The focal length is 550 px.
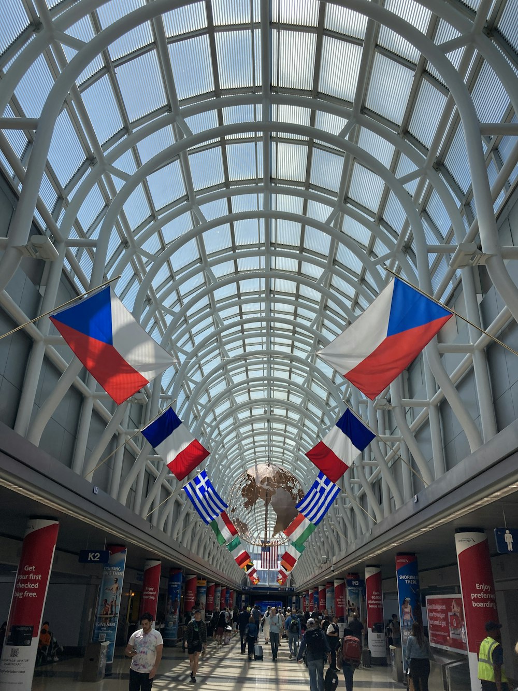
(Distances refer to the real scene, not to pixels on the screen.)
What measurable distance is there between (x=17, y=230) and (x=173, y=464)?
9872 mm

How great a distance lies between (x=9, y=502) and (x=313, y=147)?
1655 centimetres

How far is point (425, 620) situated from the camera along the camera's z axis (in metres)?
27.6

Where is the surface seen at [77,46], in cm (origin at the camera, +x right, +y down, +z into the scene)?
(-425, -700, 1291)

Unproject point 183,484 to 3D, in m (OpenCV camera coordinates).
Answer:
(-4.54, 8.30, 32.88)

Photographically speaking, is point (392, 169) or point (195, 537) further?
point (195, 537)

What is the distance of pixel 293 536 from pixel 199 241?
82.0 ft

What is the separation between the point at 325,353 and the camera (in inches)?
435

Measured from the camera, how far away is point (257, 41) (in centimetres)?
1798

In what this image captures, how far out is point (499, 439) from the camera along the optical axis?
962cm

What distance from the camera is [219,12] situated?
1697 cm

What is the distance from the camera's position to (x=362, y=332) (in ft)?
34.8

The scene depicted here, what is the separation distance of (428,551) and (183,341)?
60.8ft

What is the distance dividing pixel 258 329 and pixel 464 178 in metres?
23.4

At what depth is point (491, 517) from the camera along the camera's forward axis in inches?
536

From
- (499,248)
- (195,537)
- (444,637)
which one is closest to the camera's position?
(499,248)

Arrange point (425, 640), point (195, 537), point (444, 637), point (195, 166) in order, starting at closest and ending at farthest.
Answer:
1. point (425, 640)
2. point (444, 637)
3. point (195, 166)
4. point (195, 537)

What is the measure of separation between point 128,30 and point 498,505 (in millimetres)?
13283

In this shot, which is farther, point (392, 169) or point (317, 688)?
point (392, 169)

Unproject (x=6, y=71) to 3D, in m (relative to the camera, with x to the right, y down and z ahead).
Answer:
(-5.51, -5.99, 12.03)

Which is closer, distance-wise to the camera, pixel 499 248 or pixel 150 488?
pixel 499 248

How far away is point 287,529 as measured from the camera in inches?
1817

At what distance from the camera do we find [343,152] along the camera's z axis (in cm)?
2086
